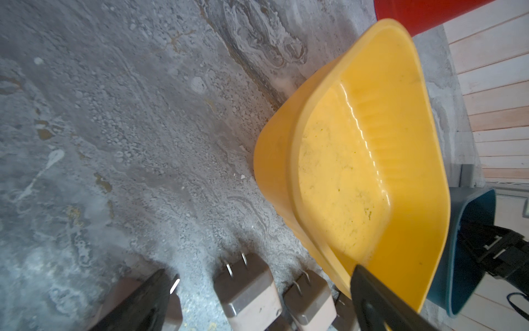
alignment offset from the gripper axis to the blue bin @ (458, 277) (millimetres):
right 346; down 213
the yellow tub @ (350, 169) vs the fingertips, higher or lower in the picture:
higher
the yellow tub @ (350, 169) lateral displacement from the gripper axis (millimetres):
right 104
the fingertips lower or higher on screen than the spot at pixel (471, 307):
higher
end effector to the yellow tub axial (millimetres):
127
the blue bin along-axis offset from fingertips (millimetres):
145
